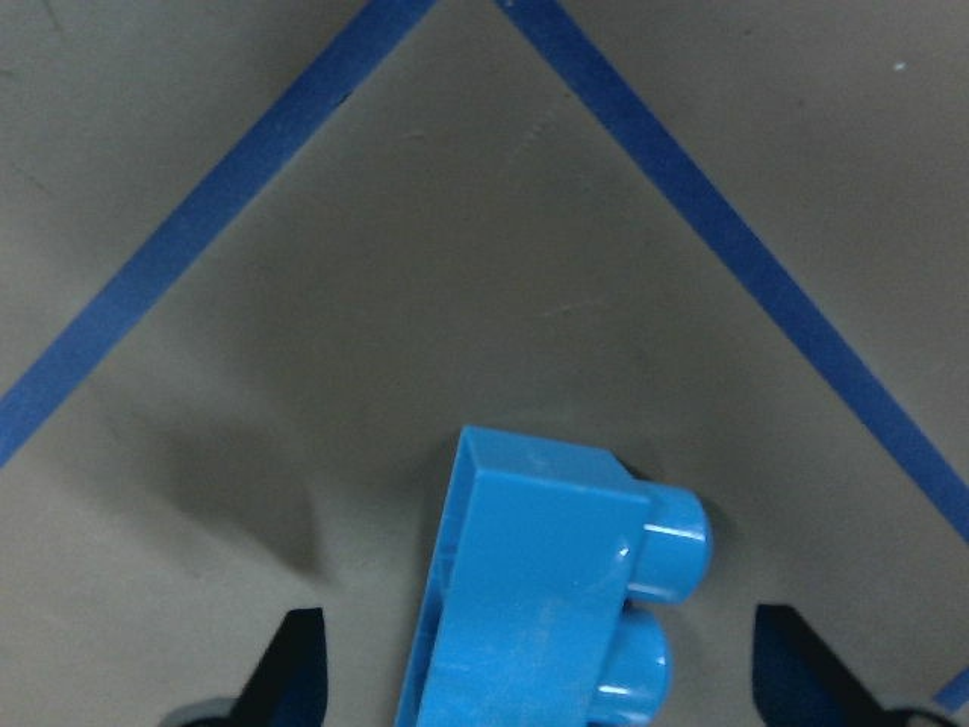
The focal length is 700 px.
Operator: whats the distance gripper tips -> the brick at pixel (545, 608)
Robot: approximately 1.9 centimetres
